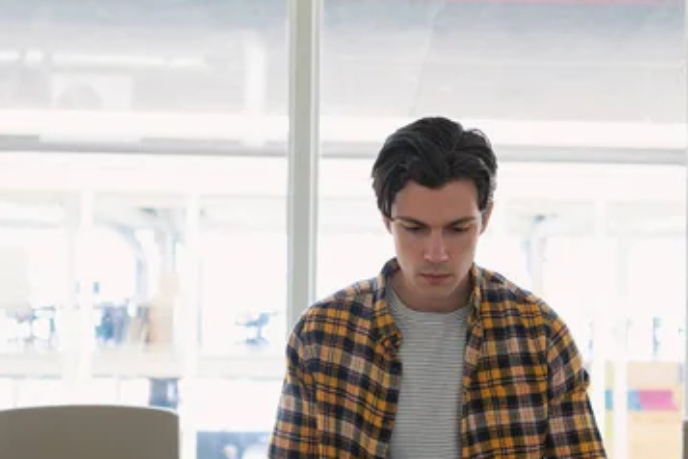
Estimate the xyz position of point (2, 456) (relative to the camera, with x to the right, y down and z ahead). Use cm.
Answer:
(-75, 50, 257)

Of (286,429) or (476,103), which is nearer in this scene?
(286,429)

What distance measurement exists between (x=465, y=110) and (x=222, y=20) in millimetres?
850

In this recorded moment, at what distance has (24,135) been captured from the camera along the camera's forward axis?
387 cm

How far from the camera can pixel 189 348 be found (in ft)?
12.6

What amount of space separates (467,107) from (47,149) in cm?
139

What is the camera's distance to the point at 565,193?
3881 mm

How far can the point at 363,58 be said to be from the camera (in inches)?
151

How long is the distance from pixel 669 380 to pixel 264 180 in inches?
59.0

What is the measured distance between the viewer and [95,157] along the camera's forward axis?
153 inches

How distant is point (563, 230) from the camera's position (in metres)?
3.87

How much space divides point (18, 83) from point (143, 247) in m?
0.67

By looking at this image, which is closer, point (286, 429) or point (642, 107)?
point (286, 429)

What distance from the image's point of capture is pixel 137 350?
3847mm

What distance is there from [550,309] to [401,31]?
171cm

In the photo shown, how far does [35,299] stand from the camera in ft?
12.6

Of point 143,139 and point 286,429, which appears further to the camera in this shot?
point 143,139

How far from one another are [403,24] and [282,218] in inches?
29.8

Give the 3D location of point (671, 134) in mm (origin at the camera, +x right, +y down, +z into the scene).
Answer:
(1095, -320, 3835)

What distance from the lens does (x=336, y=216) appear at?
12.5 ft

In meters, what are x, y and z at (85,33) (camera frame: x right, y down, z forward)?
(-0.84, -0.64, 3.87)
